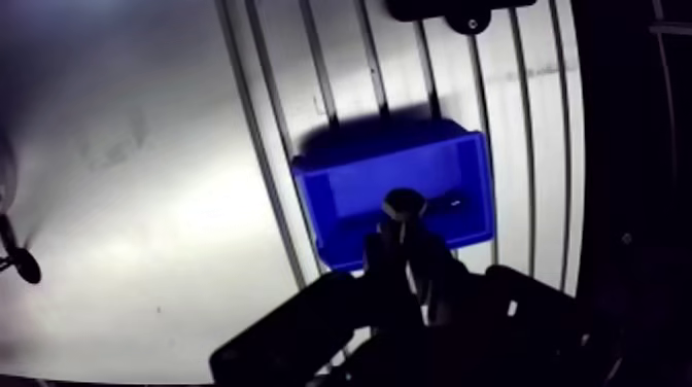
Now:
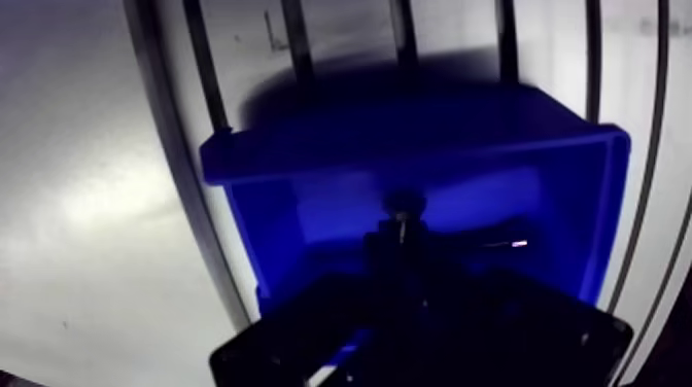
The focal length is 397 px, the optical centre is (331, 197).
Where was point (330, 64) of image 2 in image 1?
[347, 120]
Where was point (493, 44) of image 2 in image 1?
[426, 100]
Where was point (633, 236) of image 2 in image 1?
[534, 197]
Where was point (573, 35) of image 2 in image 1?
[468, 90]
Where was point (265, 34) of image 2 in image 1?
[313, 107]
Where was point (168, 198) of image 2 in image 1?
[259, 199]
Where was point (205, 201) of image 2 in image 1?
[280, 202]
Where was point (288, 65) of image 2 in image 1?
[326, 122]
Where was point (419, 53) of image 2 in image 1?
[390, 109]
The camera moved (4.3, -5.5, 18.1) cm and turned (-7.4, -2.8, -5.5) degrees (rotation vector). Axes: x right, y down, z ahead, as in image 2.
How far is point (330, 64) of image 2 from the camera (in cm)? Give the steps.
Same point in image 1: (347, 120)
Lens distortion: small
Corrected for the turn = (347, 120) rotated by (7.4, 2.8, 5.5) degrees = (377, 68)
Disparity in x = 377 - 330 = 47 px
Pixels from centre = 377 - 331 = 46 px
Depth = (focal length * move right - pixels from centre * move ahead) / disparity = (397 * 4.3 - 46 * 18.1) / 47 = (1707.1 - 832.6) / 47 = 874.5 / 47 = 18.6 cm
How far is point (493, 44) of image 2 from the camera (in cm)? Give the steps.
Same point in image 1: (426, 100)
Lens distortion: too large to triangulate
Estimated depth ≈ 16.6 cm
